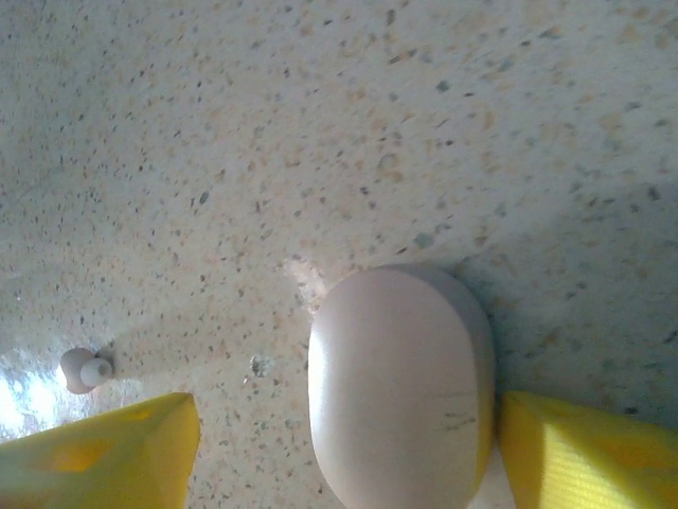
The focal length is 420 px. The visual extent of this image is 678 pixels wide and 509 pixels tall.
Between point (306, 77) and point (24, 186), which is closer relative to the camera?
point (306, 77)

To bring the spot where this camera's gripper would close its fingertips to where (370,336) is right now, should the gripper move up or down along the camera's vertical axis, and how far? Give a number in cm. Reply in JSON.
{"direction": "up", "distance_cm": 1.7}

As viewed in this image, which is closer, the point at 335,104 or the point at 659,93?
the point at 659,93

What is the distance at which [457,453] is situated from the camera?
8.3cm

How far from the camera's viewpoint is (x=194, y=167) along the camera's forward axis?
15.4 cm

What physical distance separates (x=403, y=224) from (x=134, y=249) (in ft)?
0.407

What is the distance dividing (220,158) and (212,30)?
4.6 centimetres

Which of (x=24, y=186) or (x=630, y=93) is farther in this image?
(x=24, y=186)

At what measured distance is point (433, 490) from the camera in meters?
0.085

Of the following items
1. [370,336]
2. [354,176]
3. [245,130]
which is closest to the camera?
[370,336]

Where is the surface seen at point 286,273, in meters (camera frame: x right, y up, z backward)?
(-0.017, -0.005, -0.133)

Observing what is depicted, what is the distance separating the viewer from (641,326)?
3.32 inches

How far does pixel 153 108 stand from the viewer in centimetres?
16.6

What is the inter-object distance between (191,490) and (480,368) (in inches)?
5.39

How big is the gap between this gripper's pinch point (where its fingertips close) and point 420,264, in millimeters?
42

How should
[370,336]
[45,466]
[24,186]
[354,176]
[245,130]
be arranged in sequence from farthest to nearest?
[24,186] → [245,130] → [354,176] → [370,336] → [45,466]

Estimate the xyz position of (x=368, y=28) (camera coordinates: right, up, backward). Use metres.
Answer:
(0.008, 0.064, -0.114)

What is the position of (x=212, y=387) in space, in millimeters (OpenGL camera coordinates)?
(-48, -48, -154)

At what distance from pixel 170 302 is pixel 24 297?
0.433 feet

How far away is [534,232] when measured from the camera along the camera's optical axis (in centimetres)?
9.4

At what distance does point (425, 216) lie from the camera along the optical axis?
0.108 meters

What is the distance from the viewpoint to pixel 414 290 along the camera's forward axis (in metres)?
0.090

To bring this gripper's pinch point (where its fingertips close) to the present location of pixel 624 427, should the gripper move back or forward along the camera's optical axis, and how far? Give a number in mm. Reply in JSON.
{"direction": "back", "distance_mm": 22}

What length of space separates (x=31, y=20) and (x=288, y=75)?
7.22 inches

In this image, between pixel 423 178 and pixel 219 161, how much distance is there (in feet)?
0.251

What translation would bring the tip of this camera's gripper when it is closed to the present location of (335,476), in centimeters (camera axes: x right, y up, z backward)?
(-0.3, -1.5, -0.1)

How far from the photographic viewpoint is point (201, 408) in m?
0.158
